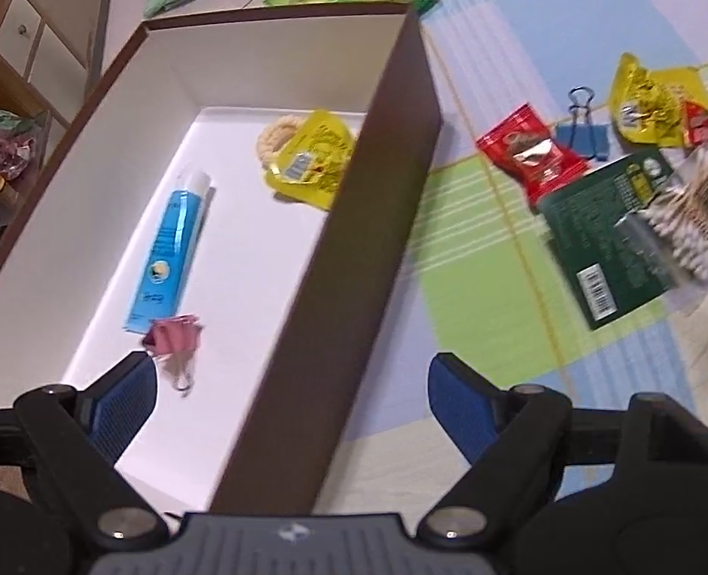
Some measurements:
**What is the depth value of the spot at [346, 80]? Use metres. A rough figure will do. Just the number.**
0.42

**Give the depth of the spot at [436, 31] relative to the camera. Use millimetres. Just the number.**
473

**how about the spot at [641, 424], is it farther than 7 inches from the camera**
no

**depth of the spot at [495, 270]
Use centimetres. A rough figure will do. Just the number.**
36

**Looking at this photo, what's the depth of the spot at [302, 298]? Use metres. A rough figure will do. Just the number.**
0.26

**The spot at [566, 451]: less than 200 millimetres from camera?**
yes

